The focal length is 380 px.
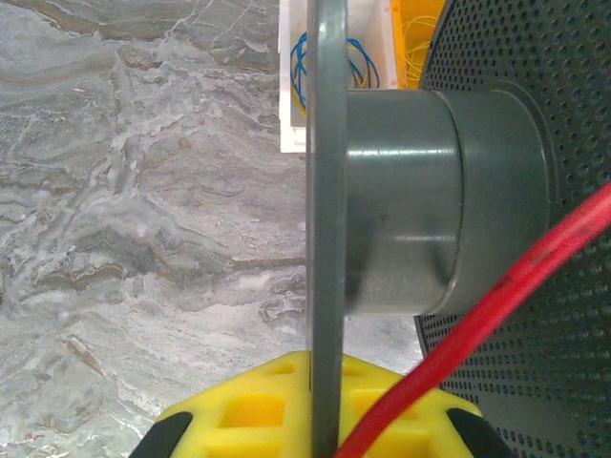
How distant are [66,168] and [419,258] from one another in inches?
17.30

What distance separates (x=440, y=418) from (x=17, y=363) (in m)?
0.45

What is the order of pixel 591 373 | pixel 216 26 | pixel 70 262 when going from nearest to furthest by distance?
pixel 591 373 < pixel 70 262 < pixel 216 26

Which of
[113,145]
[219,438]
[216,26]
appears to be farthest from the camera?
[216,26]

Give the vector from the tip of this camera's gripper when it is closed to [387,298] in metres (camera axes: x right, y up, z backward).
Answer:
(0.022, 0.015, -0.018)

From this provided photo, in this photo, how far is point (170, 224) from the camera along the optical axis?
41.4 centimetres

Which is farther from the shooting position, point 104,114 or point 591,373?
point 104,114

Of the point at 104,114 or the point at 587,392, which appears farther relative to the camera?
the point at 104,114

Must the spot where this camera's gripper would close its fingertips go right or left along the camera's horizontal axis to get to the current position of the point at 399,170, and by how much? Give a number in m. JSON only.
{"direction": "right", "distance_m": 0.022}

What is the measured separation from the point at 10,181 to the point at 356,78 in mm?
411

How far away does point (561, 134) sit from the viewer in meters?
0.10

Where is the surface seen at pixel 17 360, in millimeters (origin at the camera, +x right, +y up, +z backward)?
(-294, -131, -372)

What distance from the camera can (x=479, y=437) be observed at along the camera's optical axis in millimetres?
55

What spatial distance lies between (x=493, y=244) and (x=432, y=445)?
0.209ft

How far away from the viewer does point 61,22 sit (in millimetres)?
446

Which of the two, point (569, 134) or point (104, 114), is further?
point (104, 114)

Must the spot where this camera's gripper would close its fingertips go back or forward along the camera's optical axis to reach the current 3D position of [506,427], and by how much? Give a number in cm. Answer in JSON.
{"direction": "forward", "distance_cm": 2.5}

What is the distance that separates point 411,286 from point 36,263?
42.6cm

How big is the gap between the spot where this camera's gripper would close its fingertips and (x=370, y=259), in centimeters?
3.2

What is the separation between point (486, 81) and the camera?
12.6 centimetres

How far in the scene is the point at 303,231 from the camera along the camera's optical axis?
42.9 cm

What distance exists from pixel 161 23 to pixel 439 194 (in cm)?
48.9

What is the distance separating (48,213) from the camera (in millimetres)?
402

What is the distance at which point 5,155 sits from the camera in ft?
1.34

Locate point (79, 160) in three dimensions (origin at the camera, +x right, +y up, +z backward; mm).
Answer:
(-259, 77, -417)

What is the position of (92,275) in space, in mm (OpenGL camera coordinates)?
(-232, -49, -395)

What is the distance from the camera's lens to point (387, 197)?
0.10 m
